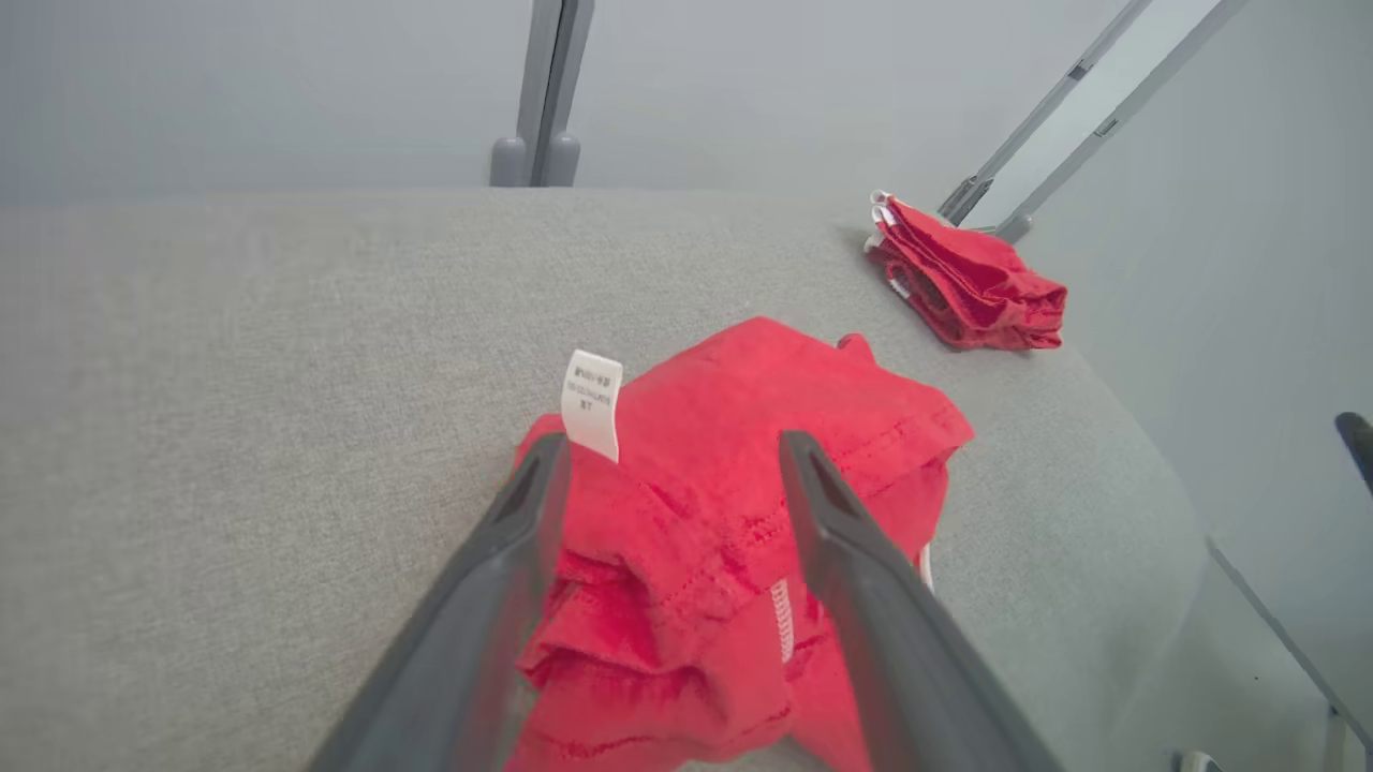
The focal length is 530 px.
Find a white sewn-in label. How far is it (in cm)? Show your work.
Position in the image: (593, 379)
Endpoints: (589, 447), (593, 354)
Span in the image = sqrt((593 - 589)^2 + (447 - 354)^2) = 93 px
True span: about 2.9 cm
Distance = focal length * true span / span in the image = 530 * 2.9 / 93 = 16.5 cm
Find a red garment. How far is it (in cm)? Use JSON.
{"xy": [989, 303], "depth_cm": 39.5}
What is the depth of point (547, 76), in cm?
58.2
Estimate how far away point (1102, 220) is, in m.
0.998
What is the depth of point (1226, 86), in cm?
82.6
